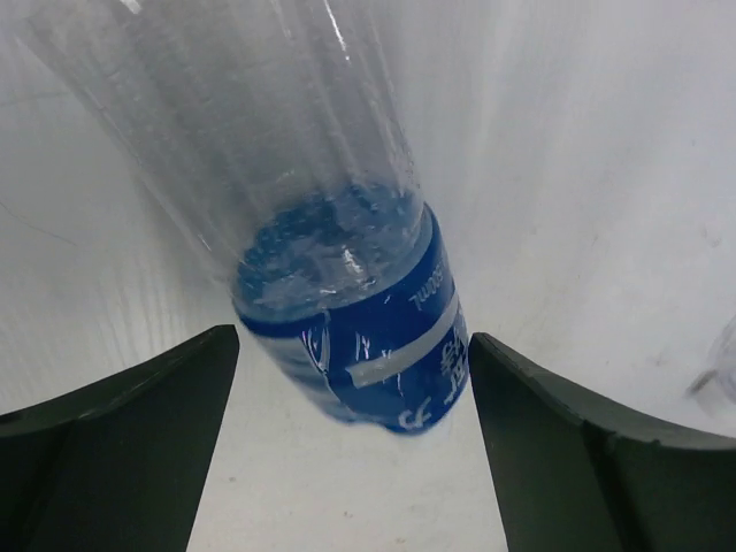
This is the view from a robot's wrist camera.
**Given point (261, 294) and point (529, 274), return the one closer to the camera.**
The nearer one is point (261, 294).

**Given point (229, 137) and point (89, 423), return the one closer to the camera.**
The nearer one is point (89, 423).

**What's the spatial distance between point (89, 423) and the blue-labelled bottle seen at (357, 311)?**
Around 2.6 in, point to point.

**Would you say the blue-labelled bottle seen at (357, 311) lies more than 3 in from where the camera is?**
yes

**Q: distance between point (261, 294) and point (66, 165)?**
My estimate is 2.7 in.

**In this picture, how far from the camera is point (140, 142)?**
It's about 5.2 in away.

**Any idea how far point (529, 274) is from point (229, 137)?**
I'd say 5.6 in.

